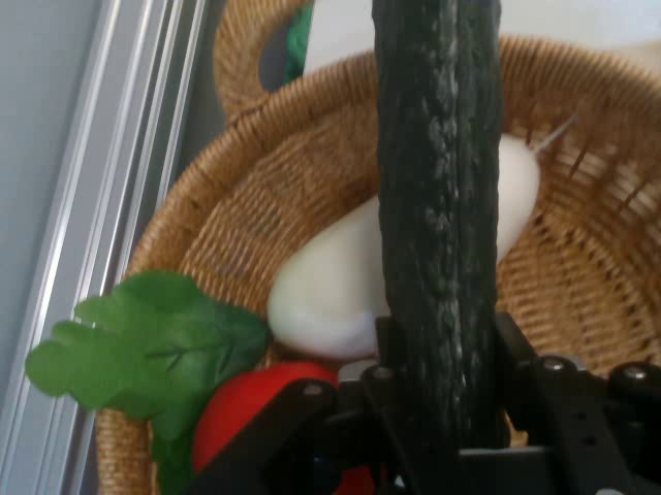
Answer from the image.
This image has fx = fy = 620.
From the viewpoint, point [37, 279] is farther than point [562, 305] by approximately 5.1 inches.
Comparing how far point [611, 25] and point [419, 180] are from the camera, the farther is point [611, 25].
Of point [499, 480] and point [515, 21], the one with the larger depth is point [515, 21].
